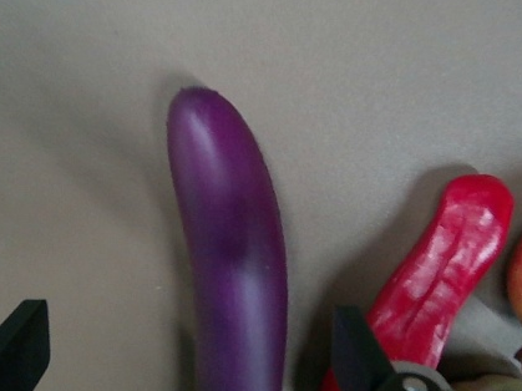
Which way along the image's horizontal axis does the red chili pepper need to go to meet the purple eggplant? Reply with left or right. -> left
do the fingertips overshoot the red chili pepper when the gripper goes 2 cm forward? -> no
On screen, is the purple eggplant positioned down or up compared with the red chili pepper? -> up
